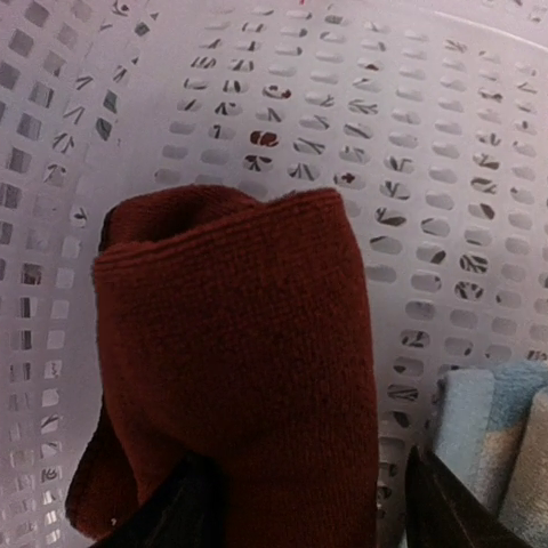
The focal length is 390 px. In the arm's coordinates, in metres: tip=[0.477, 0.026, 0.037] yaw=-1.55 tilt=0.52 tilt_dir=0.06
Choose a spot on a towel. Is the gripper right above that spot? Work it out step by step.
Towel: pixel (236, 336)
Where the gripper would land: (312, 465)
Offset right in the image ≈ -0.014 m
Offset up in the image ≈ 0.037 m
Image right, in the arm's axes = (cos(yaw), sin(yaw)) = (cos(-1.55), sin(-1.55)) = (0.021, -1.000)
Image up, in the arm's axes = (-sin(yaw), cos(yaw)) = (1.000, 0.021)
Move = offset right × image right + offset up × image up = -0.014 × (0.021, -1.000) + 0.037 × (1.000, 0.021) = (0.037, 0.015) m
New position = tip + move = (0.477, 0.026) + (0.037, 0.015) = (0.514, 0.041) m
Distance to move = √(0.037² + 0.015²) = 0.040 m
Lined up (within 0.02 m)? 0.040 ≥ 0.02, so no
